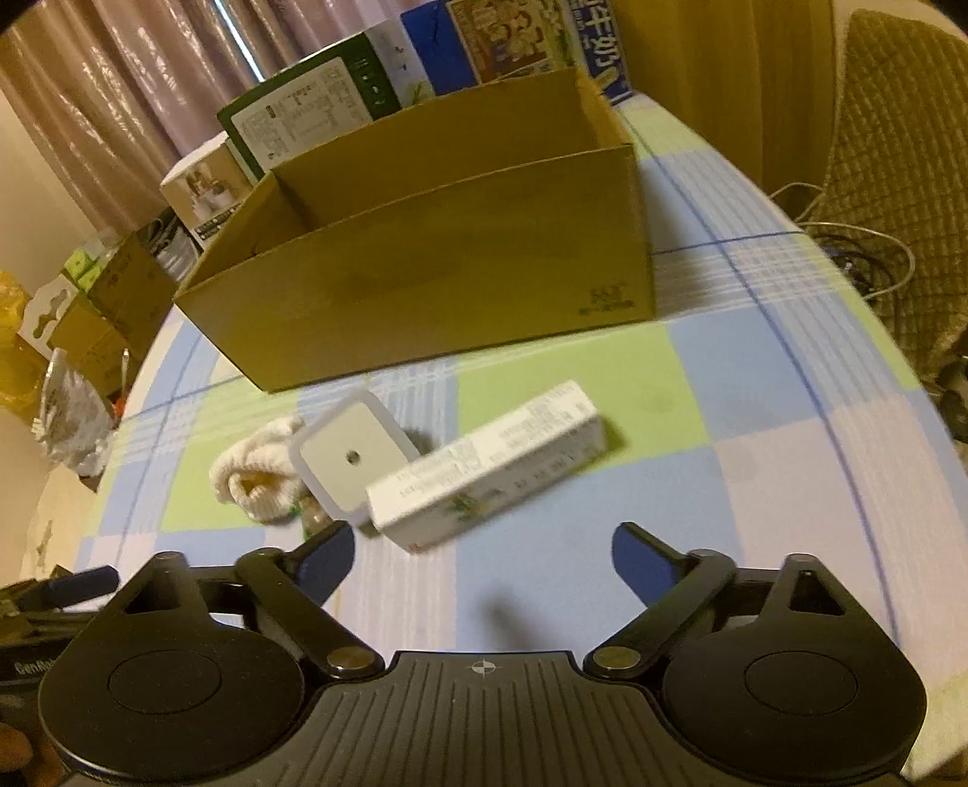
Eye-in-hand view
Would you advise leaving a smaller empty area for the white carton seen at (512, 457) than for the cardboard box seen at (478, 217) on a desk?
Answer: Yes.
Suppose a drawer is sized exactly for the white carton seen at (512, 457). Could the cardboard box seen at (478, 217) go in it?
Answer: No.
